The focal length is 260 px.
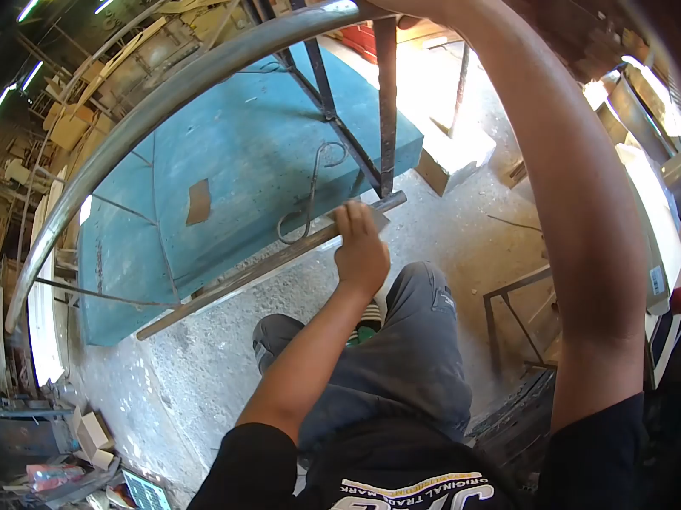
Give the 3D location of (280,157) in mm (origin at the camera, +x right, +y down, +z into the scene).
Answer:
(-134, -224, 558)

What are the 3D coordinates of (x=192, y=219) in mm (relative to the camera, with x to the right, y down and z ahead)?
(-348, -87, 543)

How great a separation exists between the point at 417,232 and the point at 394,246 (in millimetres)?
126

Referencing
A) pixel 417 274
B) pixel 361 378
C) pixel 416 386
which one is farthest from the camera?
pixel 417 274

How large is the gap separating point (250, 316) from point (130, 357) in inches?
47.26

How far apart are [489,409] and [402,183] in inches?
43.46

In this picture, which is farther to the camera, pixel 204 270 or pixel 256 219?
pixel 204 270

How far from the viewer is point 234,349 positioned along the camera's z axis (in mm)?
1101

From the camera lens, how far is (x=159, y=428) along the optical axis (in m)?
1.142

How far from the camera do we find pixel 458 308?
1.017 meters

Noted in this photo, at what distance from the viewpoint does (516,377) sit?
861 mm

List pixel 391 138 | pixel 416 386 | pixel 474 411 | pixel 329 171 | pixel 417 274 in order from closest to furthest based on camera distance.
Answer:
1. pixel 391 138
2. pixel 416 386
3. pixel 329 171
4. pixel 417 274
5. pixel 474 411

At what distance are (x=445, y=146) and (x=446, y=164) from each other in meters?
0.093

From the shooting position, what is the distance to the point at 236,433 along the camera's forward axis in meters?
0.248

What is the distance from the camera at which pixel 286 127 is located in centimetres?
58.3

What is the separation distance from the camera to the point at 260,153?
1.868ft

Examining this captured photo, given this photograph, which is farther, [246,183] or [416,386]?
[246,183]

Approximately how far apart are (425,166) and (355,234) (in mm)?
832

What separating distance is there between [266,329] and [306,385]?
1.122 ft

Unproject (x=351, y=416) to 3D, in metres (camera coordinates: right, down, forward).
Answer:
(0.028, 0.311, 0.437)

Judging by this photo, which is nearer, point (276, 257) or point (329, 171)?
point (276, 257)

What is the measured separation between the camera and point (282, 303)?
113.0cm

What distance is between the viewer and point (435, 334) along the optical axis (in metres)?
0.513
